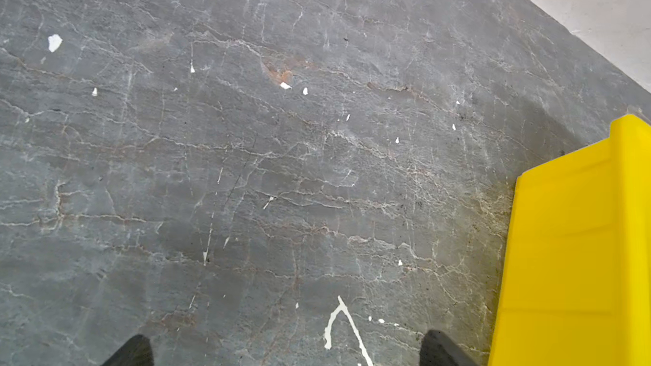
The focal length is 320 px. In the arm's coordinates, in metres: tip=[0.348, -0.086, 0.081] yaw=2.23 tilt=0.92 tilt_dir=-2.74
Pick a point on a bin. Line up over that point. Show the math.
Bin: at (626, 299)
Going straight down, the gripper lands at: (238, 349)
Gap right in the image ≈ 0.153 m
Gap up in the image ≈ 0.018 m
Image right, in the arm's axes = (cos(yaw), sin(yaw)) = (cos(2.23), sin(2.23)) = (-0.612, 0.790)
Image up, in the arm's axes = (-sin(yaw), cos(yaw)) = (-0.790, -0.612)
Move = gap right × image right + gap up × image up = 0.153 × (-0.612, 0.790) + 0.018 × (-0.790, -0.612) = (-0.108, 0.110) m
Goal = tip + move = (0.348, -0.086) + (-0.108, 0.110) = (0.240, 0.024) m
Distance to move = √((-0.108)² + 0.110²) = 0.154 m
Lined up already (within 0.02 m)? 0.154 ≥ 0.02, so no
